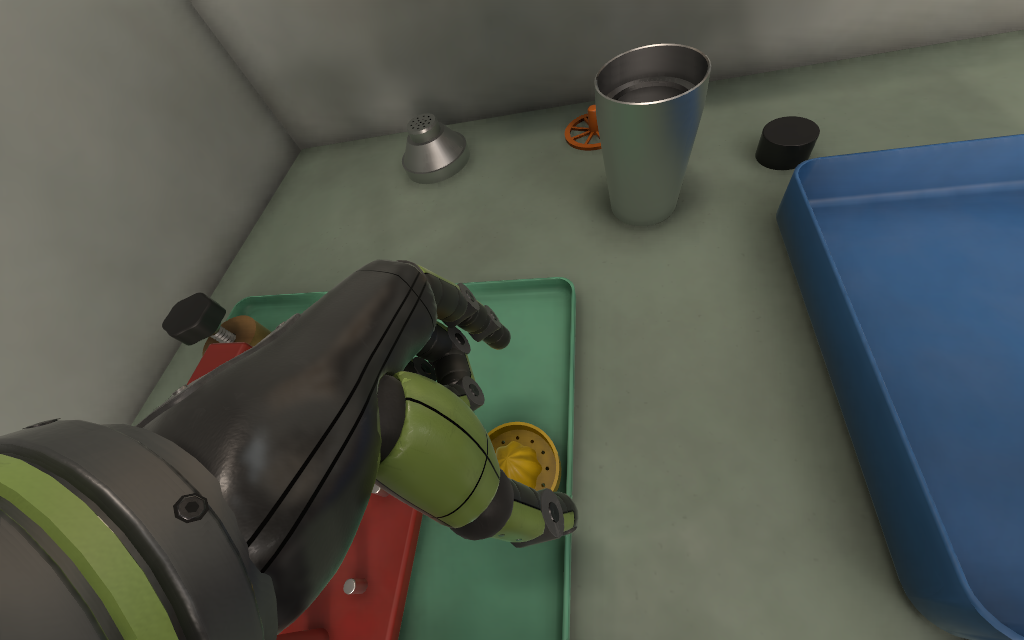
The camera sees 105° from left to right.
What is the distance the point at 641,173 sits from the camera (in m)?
0.319

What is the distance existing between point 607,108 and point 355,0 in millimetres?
355

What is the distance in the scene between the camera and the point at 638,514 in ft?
0.819

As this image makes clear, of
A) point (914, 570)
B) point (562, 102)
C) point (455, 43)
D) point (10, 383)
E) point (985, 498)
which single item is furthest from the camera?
point (562, 102)

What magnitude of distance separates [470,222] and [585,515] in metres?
0.308

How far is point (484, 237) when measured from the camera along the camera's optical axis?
0.416 meters

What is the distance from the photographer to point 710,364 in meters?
0.290

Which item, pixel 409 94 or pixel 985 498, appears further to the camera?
pixel 409 94

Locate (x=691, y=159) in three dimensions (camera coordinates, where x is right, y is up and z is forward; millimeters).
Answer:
(185, 166, 409)

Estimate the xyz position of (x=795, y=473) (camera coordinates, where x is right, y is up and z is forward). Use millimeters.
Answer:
(173, -94, 242)

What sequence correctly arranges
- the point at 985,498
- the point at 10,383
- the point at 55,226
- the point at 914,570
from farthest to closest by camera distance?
1. the point at 55,226
2. the point at 10,383
3. the point at 985,498
4. the point at 914,570

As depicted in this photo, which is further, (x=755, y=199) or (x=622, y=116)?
(x=755, y=199)

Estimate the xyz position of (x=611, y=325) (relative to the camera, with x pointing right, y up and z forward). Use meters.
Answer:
(0.082, -0.005, 0.326)

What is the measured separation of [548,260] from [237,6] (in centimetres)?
47.7

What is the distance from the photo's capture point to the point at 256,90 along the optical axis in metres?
0.547

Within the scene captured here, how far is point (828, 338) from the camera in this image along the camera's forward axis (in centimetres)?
26.2

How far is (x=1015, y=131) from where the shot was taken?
338 mm

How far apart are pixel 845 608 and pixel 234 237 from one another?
0.661 metres

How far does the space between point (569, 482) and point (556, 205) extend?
0.279 metres

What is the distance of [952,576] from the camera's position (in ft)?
0.559

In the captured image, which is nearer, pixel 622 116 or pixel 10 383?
pixel 622 116

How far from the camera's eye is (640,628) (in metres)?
0.220

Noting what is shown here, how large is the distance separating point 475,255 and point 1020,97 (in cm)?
51.4
